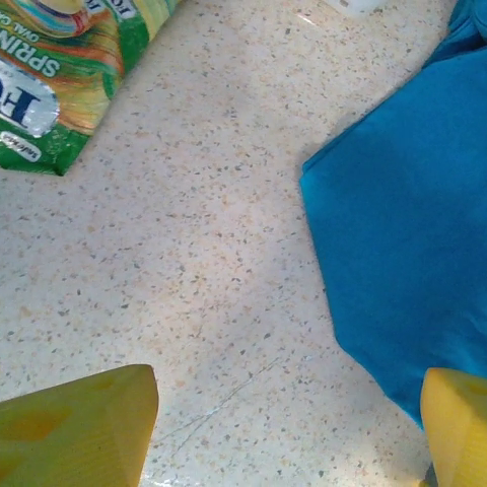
- Which way is the green snack packet at pixel 29,71, left or right of the gripper jaws?
- Hmm, left.
- From fingertips to the teal shirt at pixel 466,203, what's the distance (cm)?
- About 25.2 cm from the teal shirt at pixel 466,203.
- Should the gripper go up or down in the onboard camera view so it's aimed squarely at the green snack packet at pixel 29,71?
- That's a move up.
- What's the forward offset of the green snack packet at pixel 29,71 from the fingertips along the tool axis (cm)?
- Roughly 17.7 cm ahead of the tips.
